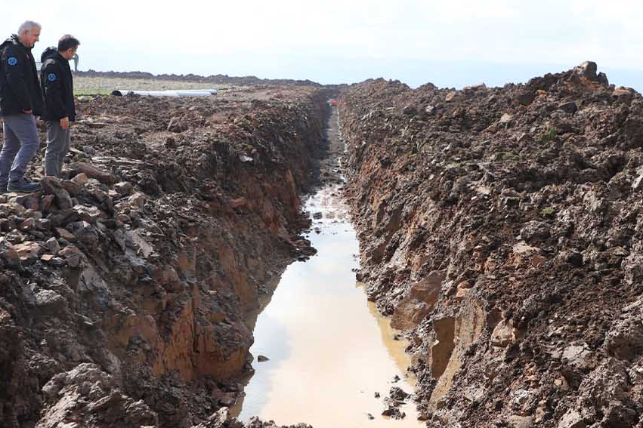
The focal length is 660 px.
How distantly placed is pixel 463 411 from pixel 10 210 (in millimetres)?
5458

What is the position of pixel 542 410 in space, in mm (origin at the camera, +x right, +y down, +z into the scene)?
(1981, 1763, 5792)

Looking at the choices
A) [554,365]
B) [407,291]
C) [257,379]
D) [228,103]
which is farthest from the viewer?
[228,103]

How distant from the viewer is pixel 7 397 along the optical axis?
17.1ft

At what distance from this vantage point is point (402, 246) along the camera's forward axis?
13.6 metres

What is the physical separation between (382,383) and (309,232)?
881cm

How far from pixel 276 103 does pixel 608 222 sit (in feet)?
85.9

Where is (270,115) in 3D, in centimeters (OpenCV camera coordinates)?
(-192, -376, 2521)

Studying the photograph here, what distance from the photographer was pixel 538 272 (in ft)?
26.9

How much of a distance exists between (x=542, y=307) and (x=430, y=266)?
13.8 feet

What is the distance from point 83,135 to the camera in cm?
1456

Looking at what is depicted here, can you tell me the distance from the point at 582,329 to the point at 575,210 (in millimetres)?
3157

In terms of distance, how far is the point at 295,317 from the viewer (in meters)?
12.2

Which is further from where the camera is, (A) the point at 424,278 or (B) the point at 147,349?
(A) the point at 424,278

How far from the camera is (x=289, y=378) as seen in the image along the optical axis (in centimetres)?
975

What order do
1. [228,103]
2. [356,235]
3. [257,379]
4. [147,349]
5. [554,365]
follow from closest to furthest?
[554,365] < [147,349] < [257,379] < [356,235] < [228,103]

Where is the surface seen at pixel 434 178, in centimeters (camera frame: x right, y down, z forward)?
(241, -76, 1383)

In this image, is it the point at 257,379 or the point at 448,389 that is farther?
the point at 257,379

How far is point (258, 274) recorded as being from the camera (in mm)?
13795

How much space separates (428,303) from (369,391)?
2218mm

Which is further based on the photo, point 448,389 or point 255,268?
point 255,268

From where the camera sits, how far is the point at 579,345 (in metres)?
6.22

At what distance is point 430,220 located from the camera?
12.5 metres
